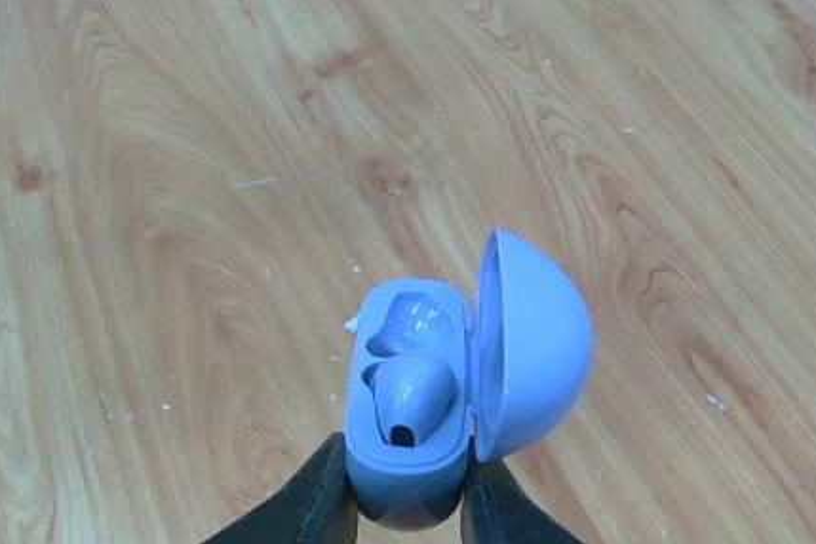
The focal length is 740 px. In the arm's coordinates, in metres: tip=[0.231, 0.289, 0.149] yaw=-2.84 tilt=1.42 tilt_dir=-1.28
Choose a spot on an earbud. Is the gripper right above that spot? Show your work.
Earbud: at (413, 387)
Spot straight below the gripper: (411, 455)
Error right in the image ≈ -0.002 m
Error up in the image ≈ -0.004 m
Image right, in the arm's axes = (cos(yaw), sin(yaw)) = (cos(-2.84), sin(-2.84)) = (-0.955, -0.297)
Image up, in the arm's axes = (-sin(yaw), cos(yaw)) = (0.297, -0.955)
Move = error right × image right + error up × image up = -0.002 × (-0.955, -0.297) + (-0.004) × (0.297, -0.955) = (0.001, 0.004) m
Goal = tip + move = (0.231, 0.289) + (0.001, 0.004) = (0.232, 0.293) m
Length of the move = √(0.001² + 0.004²) = 0.004 m
Lined up (within 0.02 m)? 0.004 < 0.02, so yes
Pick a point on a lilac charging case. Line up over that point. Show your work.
Lilac charging case: at (518, 354)
Spot straight below the gripper: (411, 455)
Error right in the image ≈ 0.013 m
Error up in the image ≈ -0.003 m
Image right, in the arm's axes = (cos(yaw), sin(yaw)) = (cos(-2.84), sin(-2.84)) = (-0.955, -0.297)
Image up, in the arm's axes = (-sin(yaw), cos(yaw)) = (0.297, -0.955)
Move = error right × image right + error up × image up = 0.013 × (-0.955, -0.297) + (-0.003) × (0.297, -0.955) = (-0.013, -0.001) m
Goal = tip + move = (0.231, 0.289) + (-0.013, -0.001) = (0.218, 0.288) m
Length of the move = √((-0.013)² + (-0.001)²) = 0.013 m
Lined up already (within 0.02 m)? 0.013 < 0.02, so yes
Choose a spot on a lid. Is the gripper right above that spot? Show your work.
Lid: at (531, 314)
Spot straight below the gripper: (411, 455)
Error right in the image ≈ 0.015 m
Error up in the image ≈ 0.005 m
Image right, in the arm's axes = (cos(yaw), sin(yaw)) = (cos(-2.84), sin(-2.84)) = (-0.955, -0.297)
Image up, in the arm's axes = (-sin(yaw), cos(yaw)) = (0.297, -0.955)
Move = error right × image right + error up × image up = 0.015 × (-0.955, -0.297) + 0.005 × (0.297, -0.955) = (-0.013, -0.009) m
Goal = tip + move = (0.231, 0.289) + (-0.013, -0.009) = (0.218, 0.280) m
Length of the move = √((-0.013)² + (-0.009)²) = 0.016 m
Lined up (within 0.02 m)? 0.016 < 0.02, so yes
